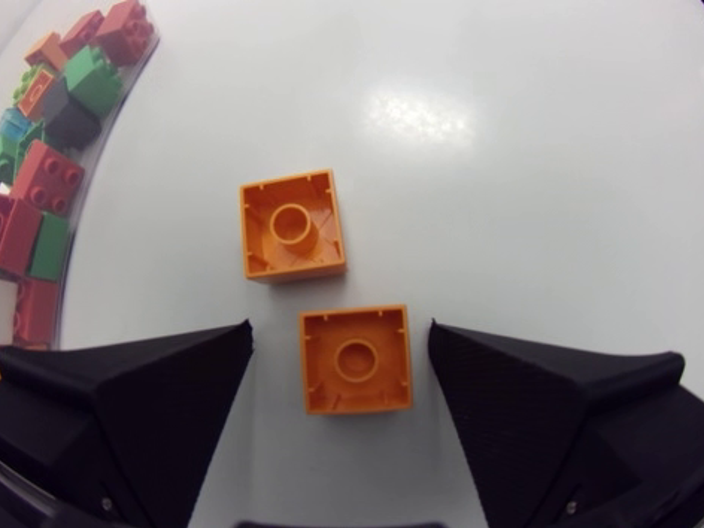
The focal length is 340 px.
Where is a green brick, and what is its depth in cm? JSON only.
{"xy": [93, 81], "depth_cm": 12.2}
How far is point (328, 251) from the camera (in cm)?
11.1
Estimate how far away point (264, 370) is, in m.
0.117
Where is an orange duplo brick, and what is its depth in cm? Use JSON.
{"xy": [355, 340], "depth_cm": 9.7}
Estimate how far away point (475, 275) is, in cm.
11.8
